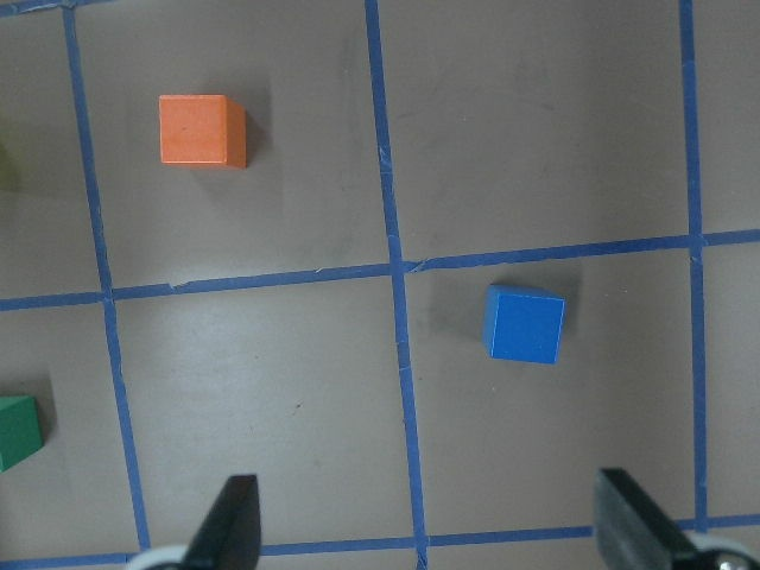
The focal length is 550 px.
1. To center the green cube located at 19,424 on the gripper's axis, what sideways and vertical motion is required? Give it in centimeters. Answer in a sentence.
The alignment correction needed for the green cube located at 19,424 in gripper coordinates is 31.6 cm left and 9.1 cm down.
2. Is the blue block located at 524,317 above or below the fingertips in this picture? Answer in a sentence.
The blue block located at 524,317 appears above the fingertips in the picture.
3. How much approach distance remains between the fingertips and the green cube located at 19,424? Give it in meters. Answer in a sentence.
The remaining forward travel before the fingers are even with the green cube located at 19,424 is 0.289 m.
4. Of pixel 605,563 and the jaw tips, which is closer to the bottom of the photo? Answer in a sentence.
Pixel 605,563 is nearer the bottom of the photo than the jaw tips.
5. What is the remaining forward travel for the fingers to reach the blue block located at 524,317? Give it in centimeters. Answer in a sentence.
The axial distance from the jaws to the blue block located at 524,317 is 23.7 cm.
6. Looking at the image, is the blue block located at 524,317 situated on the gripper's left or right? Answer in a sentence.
Relative to the end effector, the blue block located at 524,317 falls on the right.
